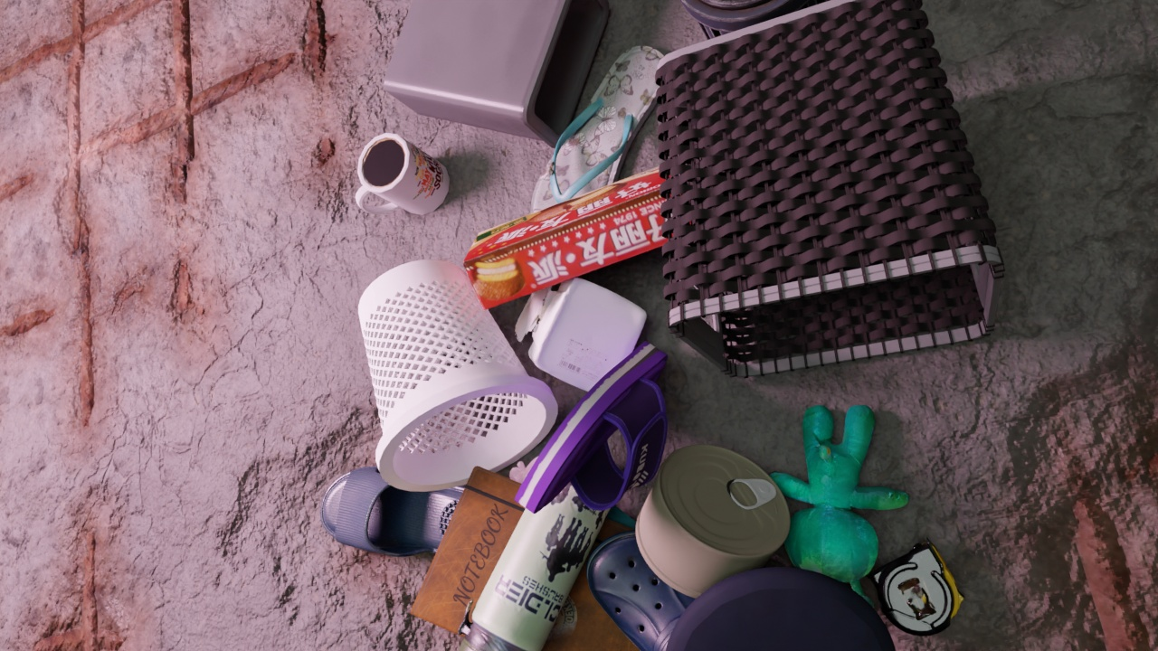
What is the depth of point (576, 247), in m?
0.850
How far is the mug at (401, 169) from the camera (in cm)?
103.3
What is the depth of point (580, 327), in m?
0.868
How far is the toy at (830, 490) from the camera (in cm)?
77.5
